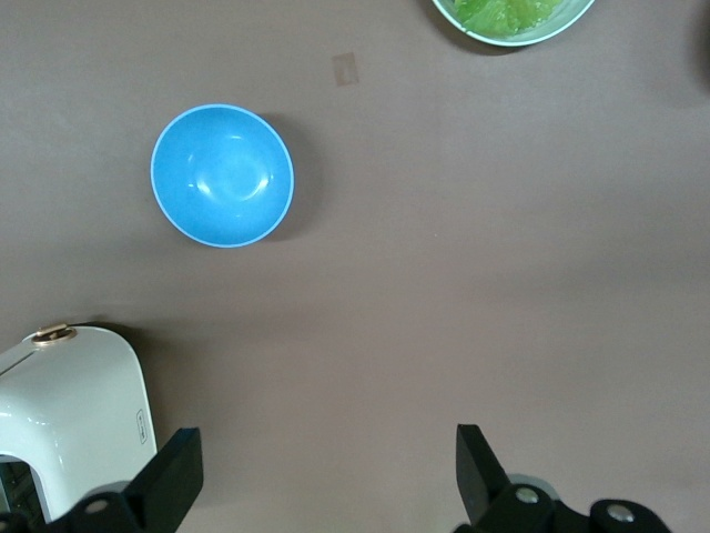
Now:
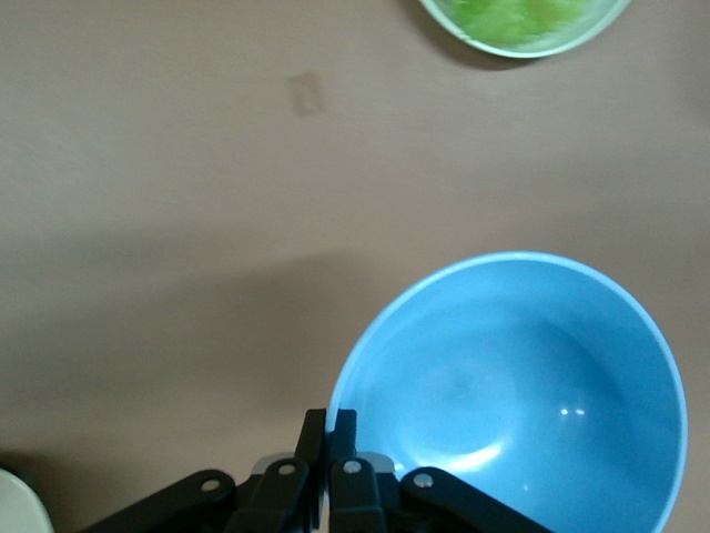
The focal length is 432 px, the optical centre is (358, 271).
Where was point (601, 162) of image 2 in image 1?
[574, 131]
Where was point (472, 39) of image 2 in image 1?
[470, 31]
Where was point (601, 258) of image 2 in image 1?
[572, 209]
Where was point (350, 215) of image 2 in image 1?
[372, 163]
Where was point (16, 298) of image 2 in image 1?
[131, 209]
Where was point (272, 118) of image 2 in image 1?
[319, 86]
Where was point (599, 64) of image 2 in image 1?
[574, 53]
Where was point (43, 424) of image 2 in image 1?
[141, 306]
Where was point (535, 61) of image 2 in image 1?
[521, 49]
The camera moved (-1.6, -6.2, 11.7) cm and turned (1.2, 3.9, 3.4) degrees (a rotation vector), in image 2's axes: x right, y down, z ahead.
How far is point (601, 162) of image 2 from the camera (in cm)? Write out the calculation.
Same point in image 1: (574, 131)
Lens distortion: small
Without the rotation = (574, 131) rotated by (-1.2, -3.9, -3.4) degrees = (529, 134)
Disparity in x = 529 − 601 = -72 px
Pixels from centre = 529 − 358 = 171 px
Depth = (focal length × move right − pixels from centre × move ahead) ÷ disparity = (432 × (-1.6) − 171 × 11.7) ÷ (-72) = (-691.2 − 2000.7) ÷ (-72) = -2691.9 ÷ (-72) = 37.4 cm
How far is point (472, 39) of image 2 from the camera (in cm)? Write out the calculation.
Same point in image 1: (470, 31)
Lens distortion: small
Without the rotation = (470, 31) rotated by (-1.2, -3.9, -3.4) degrees = (424, 41)
Disparity in x = 424 − 472 = -48 px
Pixels from centre = 424 − 358 = 66 px
Depth = (focal length × move right − pixels from centre × move ahead) ÷ disparity = (432 × (-1.6) − 66 × 11.7) ÷ (-48) = (-691.2 − 772.2) ÷ (-48) = -1463.4 ÷ (-48) = 30.5 cm
